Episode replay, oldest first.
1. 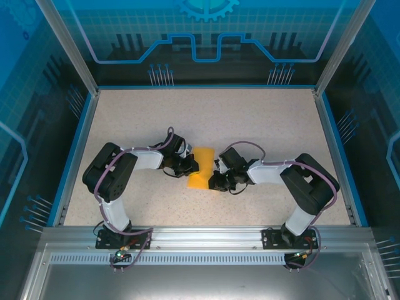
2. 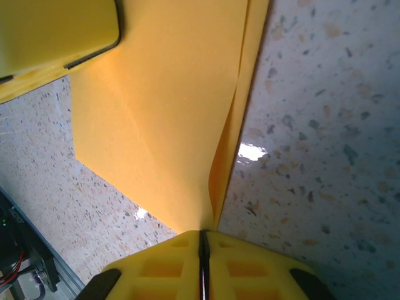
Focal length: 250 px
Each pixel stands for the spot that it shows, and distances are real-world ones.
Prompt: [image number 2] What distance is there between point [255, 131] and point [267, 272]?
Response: 1.5 in.

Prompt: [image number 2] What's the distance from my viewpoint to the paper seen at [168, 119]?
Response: 3.3 in.

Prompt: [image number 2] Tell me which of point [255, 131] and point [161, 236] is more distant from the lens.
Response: Point [161, 236].

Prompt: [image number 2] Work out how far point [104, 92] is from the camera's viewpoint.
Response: 4.1 in.

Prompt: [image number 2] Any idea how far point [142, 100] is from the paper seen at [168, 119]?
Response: 0.6 in.

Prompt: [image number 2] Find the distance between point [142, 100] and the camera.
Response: 3.6 in.

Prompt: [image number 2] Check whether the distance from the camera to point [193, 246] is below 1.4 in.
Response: No.

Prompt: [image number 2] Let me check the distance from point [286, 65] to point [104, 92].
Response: 3.1 in.

